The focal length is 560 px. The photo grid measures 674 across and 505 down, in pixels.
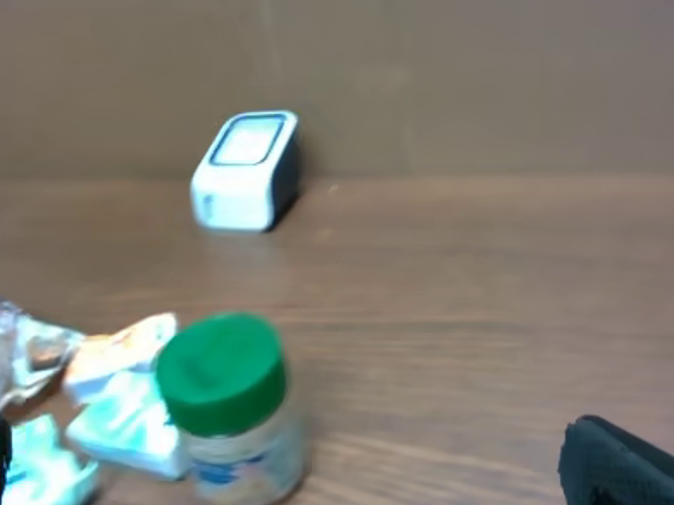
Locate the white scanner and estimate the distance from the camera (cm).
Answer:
(247, 169), 55.2 cm

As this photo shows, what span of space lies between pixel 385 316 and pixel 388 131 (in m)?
0.272

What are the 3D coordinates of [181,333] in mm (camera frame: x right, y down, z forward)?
(-83, 43, 294)

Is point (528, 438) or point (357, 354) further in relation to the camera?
point (357, 354)

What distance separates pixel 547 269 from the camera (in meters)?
0.442

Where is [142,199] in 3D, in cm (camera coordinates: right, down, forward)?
(-24.8, -6.8, 69.4)

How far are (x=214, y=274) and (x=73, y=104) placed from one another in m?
0.437

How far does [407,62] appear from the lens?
0.576 meters

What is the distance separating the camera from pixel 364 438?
1.066 feet

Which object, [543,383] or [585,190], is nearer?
[543,383]

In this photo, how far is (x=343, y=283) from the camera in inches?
18.26

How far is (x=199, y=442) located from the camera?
25.8cm

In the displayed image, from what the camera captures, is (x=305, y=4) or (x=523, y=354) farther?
(x=305, y=4)

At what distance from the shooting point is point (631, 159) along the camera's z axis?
55.7 cm

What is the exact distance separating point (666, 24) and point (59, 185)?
75.7cm

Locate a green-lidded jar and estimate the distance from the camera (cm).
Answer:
(233, 404), 25.0 cm

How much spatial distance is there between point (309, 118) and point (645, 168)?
13.72 inches

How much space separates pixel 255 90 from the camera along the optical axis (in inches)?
25.51

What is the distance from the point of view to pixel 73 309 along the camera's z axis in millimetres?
488
